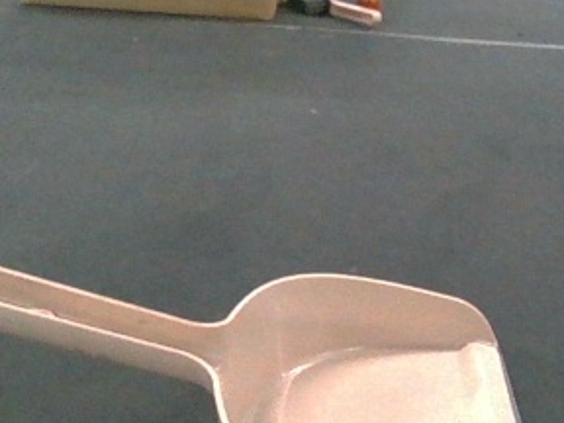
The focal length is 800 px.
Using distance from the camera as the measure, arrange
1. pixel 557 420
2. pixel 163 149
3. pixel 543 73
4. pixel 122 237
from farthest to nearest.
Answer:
pixel 543 73 → pixel 163 149 → pixel 122 237 → pixel 557 420

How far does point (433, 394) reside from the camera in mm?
442

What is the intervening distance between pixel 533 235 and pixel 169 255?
0.306 m

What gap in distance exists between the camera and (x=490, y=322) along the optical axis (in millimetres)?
530

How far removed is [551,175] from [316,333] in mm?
441

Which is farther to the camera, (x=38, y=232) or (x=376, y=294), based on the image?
(x=38, y=232)

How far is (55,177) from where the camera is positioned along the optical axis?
2.508 ft

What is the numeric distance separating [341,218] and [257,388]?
0.303 m

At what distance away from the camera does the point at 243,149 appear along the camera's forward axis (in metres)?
0.877

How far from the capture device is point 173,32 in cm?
143.4

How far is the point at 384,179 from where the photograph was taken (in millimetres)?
797

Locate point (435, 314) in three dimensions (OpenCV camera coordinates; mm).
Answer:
(96, 64, 485)

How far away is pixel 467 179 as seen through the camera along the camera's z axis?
79.5 centimetres

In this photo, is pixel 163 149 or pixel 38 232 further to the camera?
pixel 163 149

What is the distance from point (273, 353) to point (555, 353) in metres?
0.187

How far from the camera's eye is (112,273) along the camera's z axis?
0.580 metres

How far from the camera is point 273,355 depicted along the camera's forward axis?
44.2 cm

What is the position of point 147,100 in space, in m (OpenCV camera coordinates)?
(-0.167, -0.137, 1.029)

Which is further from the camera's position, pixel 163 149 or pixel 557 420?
pixel 163 149

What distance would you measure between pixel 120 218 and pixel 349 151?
0.972 feet

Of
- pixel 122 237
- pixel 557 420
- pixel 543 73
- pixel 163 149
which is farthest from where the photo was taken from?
pixel 543 73

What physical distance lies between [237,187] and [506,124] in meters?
0.383

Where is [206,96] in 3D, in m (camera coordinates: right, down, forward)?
(-0.097, -0.148, 1.069)
